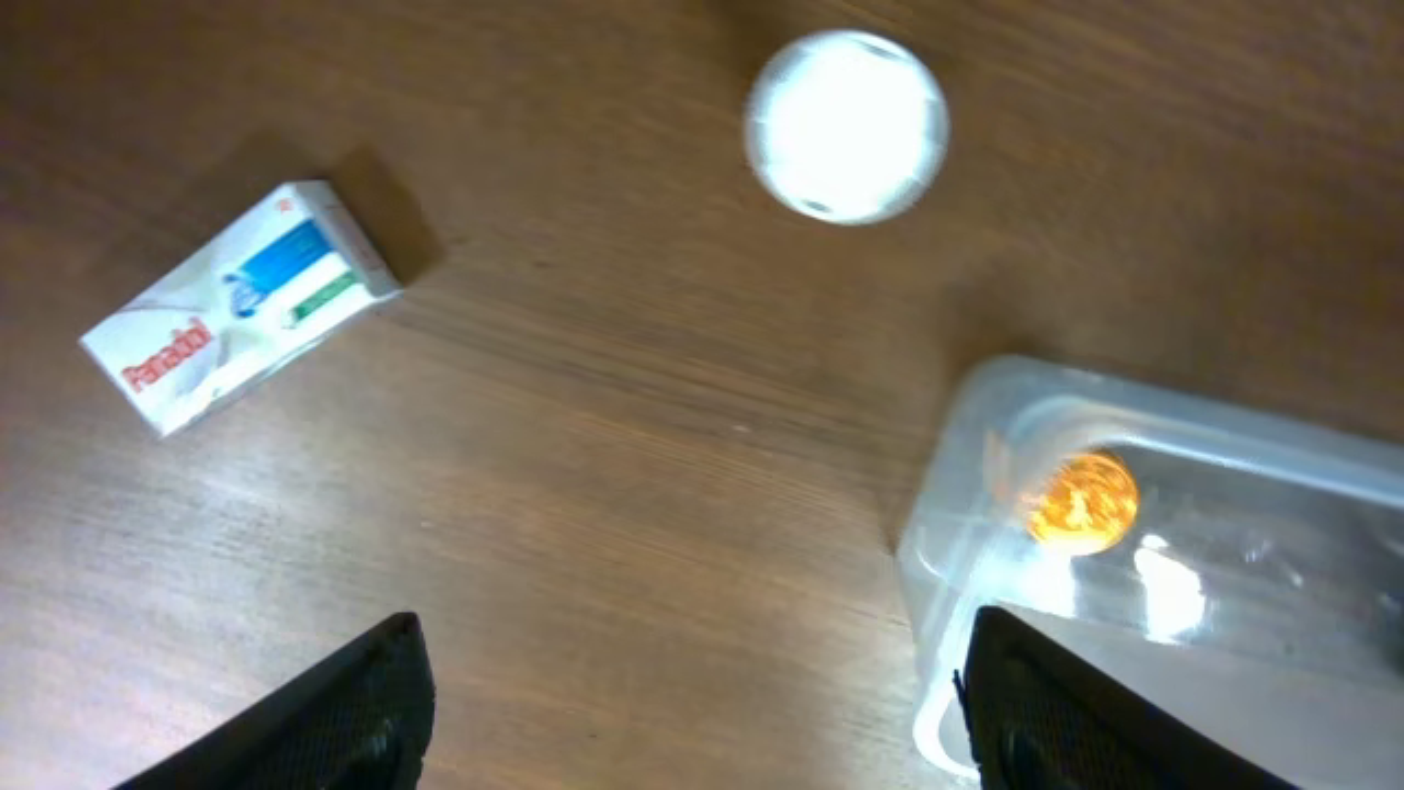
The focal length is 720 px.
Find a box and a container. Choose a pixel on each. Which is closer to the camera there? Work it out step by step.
Box: at (290, 275), depth ≈ 26.7 cm
Container: at (1236, 611), depth ≈ 31.9 cm
Depths: 26.7 < 31.9
Answer: box
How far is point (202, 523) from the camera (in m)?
0.34
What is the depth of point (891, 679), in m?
0.34
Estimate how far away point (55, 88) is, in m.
0.28
